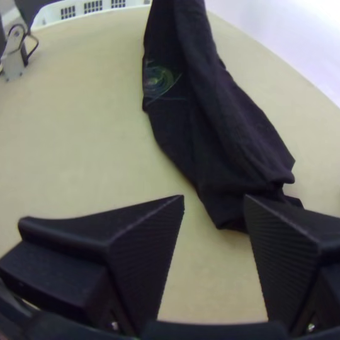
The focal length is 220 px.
### How far into the scene is the spot at (123, 197), counting from the camera?
A) 0.25 m
B) 0.16 m
A) 0.25 m

### which is deeper the spot at (161, 181) or the spot at (85, 76)
A) the spot at (85, 76)
B) the spot at (161, 181)
A) the spot at (85, 76)

### What's the camera depth reading for the spot at (276, 43)?
A) 1.21 m
B) 0.59 m
C) 5.12 m
D) 2.49 m
B) 0.59 m

